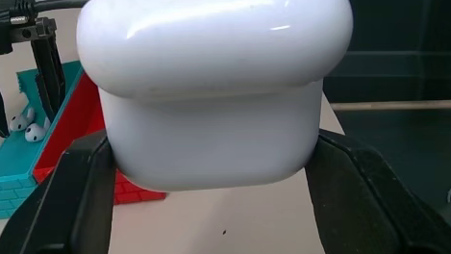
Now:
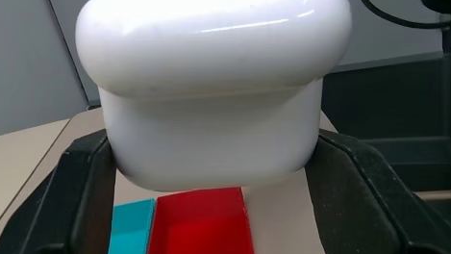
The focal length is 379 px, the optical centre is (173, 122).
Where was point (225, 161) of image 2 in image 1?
moved
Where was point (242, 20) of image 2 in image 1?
moved
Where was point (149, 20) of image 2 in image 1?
moved
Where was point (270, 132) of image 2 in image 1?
moved
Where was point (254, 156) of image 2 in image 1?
moved
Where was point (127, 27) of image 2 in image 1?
moved
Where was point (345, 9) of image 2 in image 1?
on the gripper
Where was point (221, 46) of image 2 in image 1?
moved
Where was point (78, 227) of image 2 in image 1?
on the gripper
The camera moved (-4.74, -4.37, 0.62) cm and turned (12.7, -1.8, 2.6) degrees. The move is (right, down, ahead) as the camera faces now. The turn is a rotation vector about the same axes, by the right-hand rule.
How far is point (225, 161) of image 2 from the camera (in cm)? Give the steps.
Same point in image 1: it moved, so can't triangulate
Depth ≈ 8.6 cm
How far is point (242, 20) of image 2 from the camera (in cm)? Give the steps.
Same point in image 1: it moved, so can't triangulate
Depth ≈ 6.6 cm
